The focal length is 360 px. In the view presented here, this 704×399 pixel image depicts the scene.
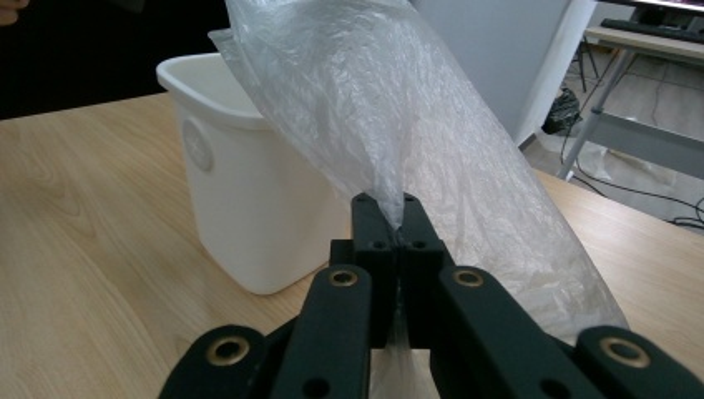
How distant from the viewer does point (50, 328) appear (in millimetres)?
242

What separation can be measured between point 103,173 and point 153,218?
0.108m

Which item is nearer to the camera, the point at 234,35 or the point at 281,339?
the point at 281,339

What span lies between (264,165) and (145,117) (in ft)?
1.354

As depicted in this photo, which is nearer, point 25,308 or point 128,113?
point 25,308

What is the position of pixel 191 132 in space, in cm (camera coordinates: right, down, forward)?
(-9.8, -4.1, 22.3)

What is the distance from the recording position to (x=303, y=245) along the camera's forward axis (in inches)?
10.69

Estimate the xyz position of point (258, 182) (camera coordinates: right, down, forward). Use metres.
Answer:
(-0.055, -0.010, 0.216)

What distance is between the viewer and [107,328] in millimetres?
246

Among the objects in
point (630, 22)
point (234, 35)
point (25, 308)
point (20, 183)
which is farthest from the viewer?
point (630, 22)

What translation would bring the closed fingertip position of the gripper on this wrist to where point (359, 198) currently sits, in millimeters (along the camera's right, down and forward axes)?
(-6, -7, -3)

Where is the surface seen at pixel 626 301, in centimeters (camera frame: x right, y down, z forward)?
(25.4, 9.5, 33.0)

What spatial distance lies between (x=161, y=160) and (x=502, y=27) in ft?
5.427

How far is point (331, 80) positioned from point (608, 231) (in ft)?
1.387

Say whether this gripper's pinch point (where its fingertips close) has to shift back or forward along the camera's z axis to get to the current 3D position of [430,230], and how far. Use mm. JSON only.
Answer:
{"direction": "back", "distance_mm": 26}

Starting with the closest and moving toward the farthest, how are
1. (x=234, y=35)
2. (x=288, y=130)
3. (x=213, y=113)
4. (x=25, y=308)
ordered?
(x=288, y=130) < (x=234, y=35) < (x=213, y=113) < (x=25, y=308)

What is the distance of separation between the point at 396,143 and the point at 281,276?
17.7 centimetres

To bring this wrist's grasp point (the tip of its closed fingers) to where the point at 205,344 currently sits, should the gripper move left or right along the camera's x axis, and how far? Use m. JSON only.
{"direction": "left", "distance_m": 0.031}

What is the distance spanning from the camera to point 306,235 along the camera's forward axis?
266 millimetres

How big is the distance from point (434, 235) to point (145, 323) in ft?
0.816

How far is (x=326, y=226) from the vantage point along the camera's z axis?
0.281 meters

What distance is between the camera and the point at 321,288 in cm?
6.7

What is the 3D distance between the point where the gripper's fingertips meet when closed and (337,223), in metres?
0.182

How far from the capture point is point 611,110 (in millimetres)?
1684

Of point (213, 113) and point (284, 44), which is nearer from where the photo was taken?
point (284, 44)

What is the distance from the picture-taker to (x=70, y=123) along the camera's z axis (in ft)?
1.568

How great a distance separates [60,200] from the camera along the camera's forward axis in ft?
1.147
